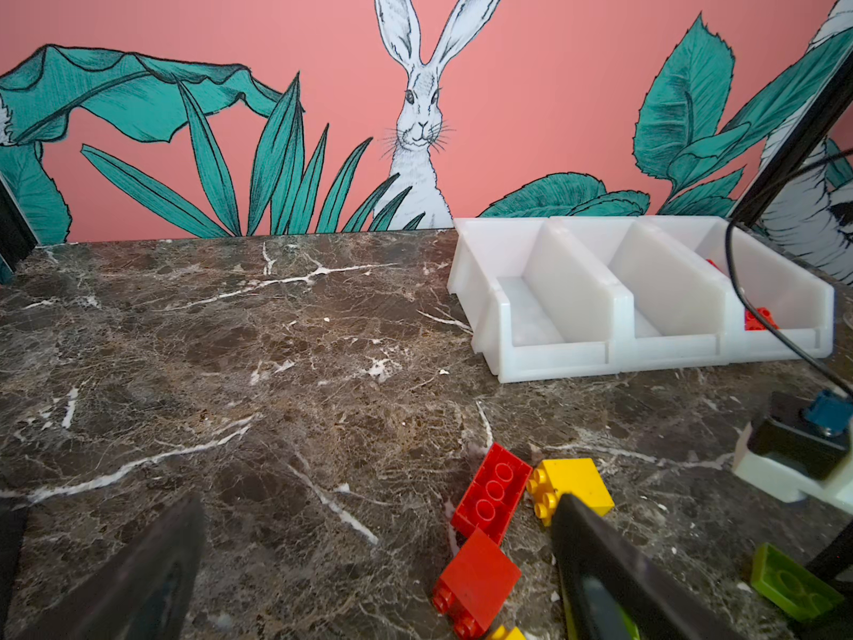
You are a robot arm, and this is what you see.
gap fingertips the yellow brick seen at <560, 476>: 214 mm.
the long red studded plastic brick seen at <489, 501> forward offset from the fingertips along the tool axis: 99 mm.
fingertip-to-long red studded plastic brick seen at <489, 501> lateral offset: Right by 77 mm.
